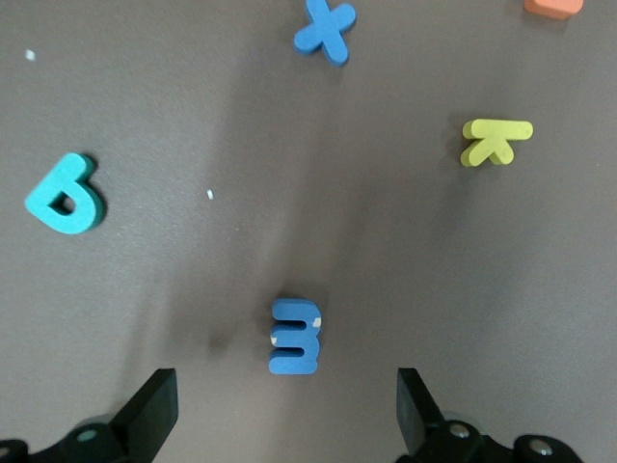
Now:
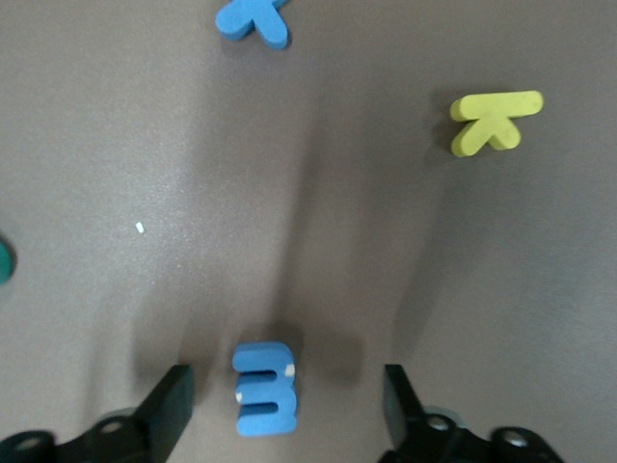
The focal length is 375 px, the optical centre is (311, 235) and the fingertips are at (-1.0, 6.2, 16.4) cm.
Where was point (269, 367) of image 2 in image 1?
[301, 318]
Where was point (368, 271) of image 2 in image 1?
[386, 250]
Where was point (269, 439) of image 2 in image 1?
[294, 378]
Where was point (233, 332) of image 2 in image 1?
[273, 288]
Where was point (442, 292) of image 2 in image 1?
[441, 273]
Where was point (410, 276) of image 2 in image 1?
[418, 257]
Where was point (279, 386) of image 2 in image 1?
[306, 334]
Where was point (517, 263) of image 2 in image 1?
[501, 256]
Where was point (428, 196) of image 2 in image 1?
[439, 194]
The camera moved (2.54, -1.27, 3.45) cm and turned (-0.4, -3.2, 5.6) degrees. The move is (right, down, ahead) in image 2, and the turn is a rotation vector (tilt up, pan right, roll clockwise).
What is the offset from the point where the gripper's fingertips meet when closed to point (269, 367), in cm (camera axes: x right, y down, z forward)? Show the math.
In image 1: (301, 318)
Lens distortion: small
With the camera's turn undone = (301, 318) rotated by (0.4, 3.2, -5.6) degrees = (330, 315)
Disparity in x = 330 - 269 = 61 px
Pixels from centre = 330 - 311 = 19 px
Depth = (focal length * move right - pixels from centre * move ahead) / disparity = (375 * 2.54 - 19 * 3.45) / 61 = (952.5 - 65.55) / 61 = 886.95 / 61 = 14.5 cm
Right of the camera = (x - centre x) * depth / focal length = (269 - 311) * 14.5 / 375 = -1.6 cm
Down from the camera = (y - centre y) * depth / focal length = (367 - 235) * 14.5 / 375 = 5.1 cm
From the fingertips = (right, down, depth) - fingertips = (-1.6, 5.1, 14.5) - (-1.0, 6.2, 16.4) = (-0.6, -1.1, -1.9) cm
Would the fingertips close on that exact spot? maybe
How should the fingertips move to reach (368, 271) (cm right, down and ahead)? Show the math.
In image 1: (386, 250)
Lens distortion: small
With the camera's turn undone = (386, 250) rotated by (0.4, 3.2, -5.6) degrees = (409, 239)
Disparity in x = 409 - 368 = 41 px
Pixels from centre = 409 - 311 = 98 px
Depth = (focal length * move right - pixels from centre * move ahead) / disparity = (375 * 2.54 - 98 * 3.45) / 41 = (952.5 - 338.1) / 41 = 614.4 / 41 = 15.0 cm
Right of the camera = (x - centre x) * depth / focal length = (368 - 311) * 15.0 / 375 = 2.3 cm
Down from the camera = (y - centre y) * depth / focal length = (271 - 235) * 15.0 / 375 = 1.4 cm
From the fingertips = (right, down, depth) - fingertips = (2.3, 1.4, 15.0) - (-1.0, 6.2, 16.4) = (3.3, -4.8, -1.4) cm
Would the fingertips close on that exact spot? no
